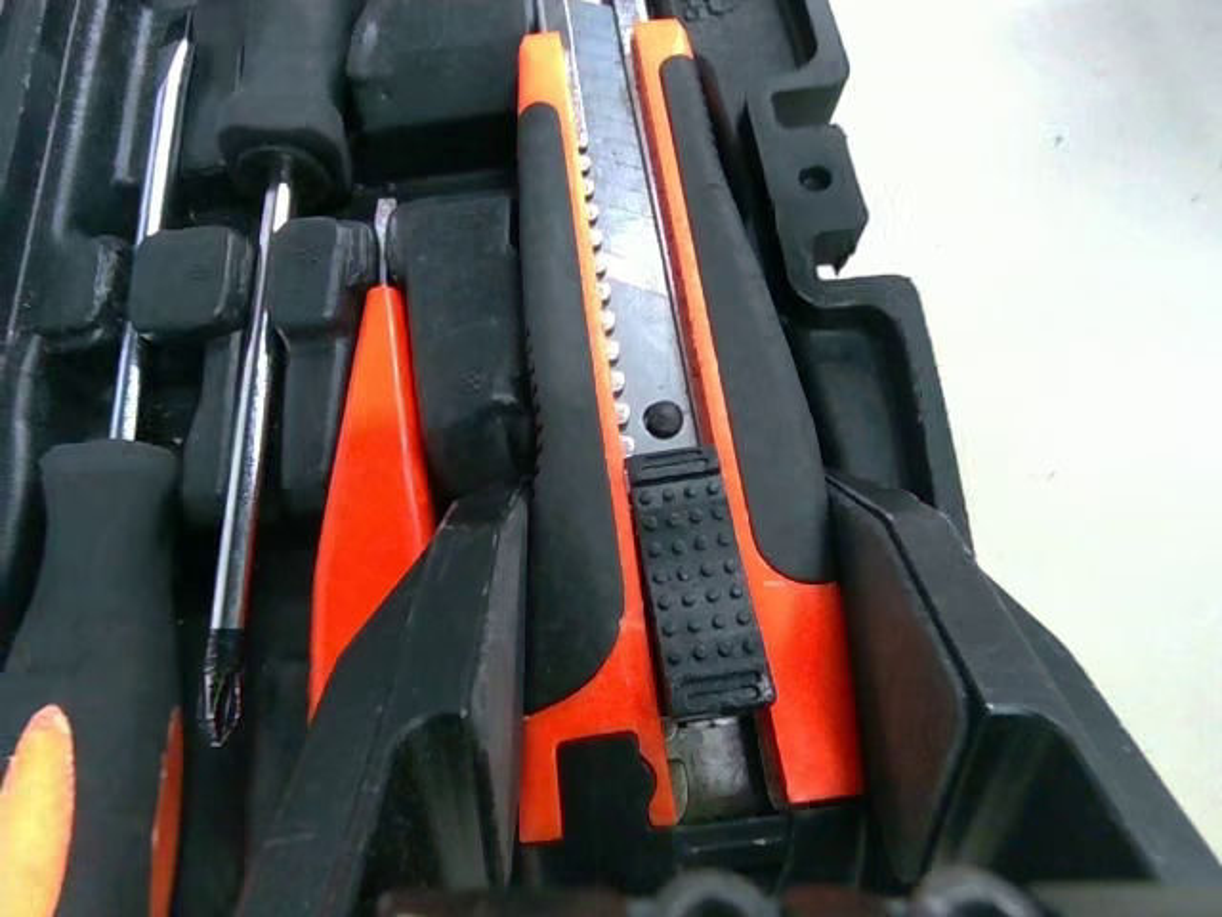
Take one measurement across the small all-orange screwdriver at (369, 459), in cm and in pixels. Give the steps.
True size ≈ 1.2 cm
Edge pixels: (336, 454), (426, 470)
Apparent size = √((426 - 336)² + (470 - 454)²) = 91 px
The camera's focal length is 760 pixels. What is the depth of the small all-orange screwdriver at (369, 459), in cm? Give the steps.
Distance from the camera = focal length · true size / apparent size = 760 · 1.2 / 91 = 10.0 cm
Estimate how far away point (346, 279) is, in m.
0.11
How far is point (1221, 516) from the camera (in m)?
0.11
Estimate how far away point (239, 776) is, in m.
0.09
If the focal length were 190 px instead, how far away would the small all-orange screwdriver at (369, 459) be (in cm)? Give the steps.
Distance from the camera = focal length · true size / apparent size = 190 · 1.2 / 91 = 2.5 cm
